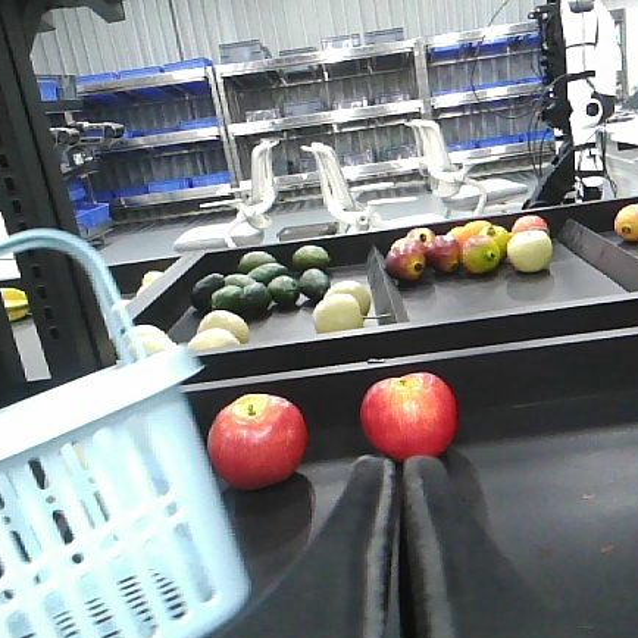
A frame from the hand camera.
From the fingertips, how would one move along the gripper's axes to arrive at the basket at pixel (84, 557)? Measure in centimeters. Digits only. Count right and down and forward as positive.
=> (-16.8, 18.7, 22.9)
